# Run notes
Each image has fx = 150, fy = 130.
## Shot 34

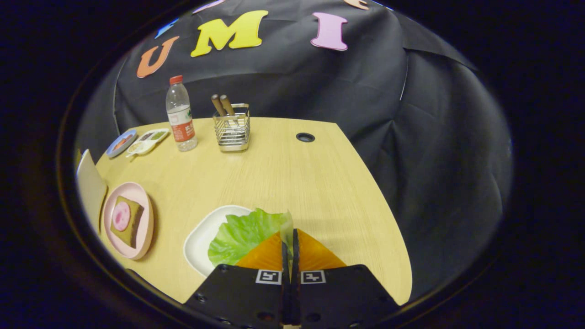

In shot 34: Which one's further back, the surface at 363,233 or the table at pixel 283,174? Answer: The table at pixel 283,174 is more distant.
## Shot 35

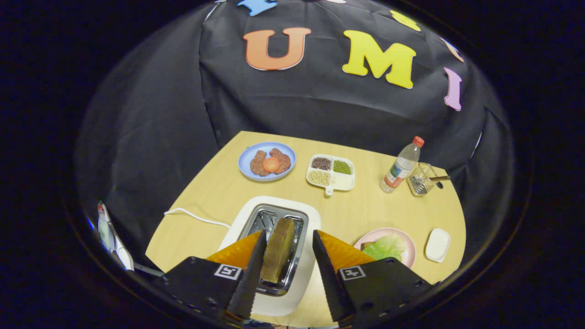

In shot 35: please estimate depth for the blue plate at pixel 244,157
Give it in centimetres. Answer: It's 50.9 centimetres away.
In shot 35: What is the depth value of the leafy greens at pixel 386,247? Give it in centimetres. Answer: The depth is 26.1 centimetres.
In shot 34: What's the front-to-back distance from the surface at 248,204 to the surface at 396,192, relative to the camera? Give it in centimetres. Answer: 36.5 centimetres behind.
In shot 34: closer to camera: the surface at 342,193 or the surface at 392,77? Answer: The surface at 342,193 is in front.
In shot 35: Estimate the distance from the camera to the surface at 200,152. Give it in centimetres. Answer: Estimated at 73.0 centimetres.
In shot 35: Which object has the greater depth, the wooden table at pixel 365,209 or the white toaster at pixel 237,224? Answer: It's the wooden table.
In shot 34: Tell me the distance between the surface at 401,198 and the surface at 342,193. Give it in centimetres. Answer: I get 51.3 centimetres.
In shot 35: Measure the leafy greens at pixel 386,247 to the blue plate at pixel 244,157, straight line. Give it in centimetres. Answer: 55.1 centimetres
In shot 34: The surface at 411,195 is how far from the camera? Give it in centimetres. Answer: Estimated at 49.6 centimetres.
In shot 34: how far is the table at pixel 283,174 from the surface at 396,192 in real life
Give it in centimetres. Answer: I'd say 61.0 centimetres.
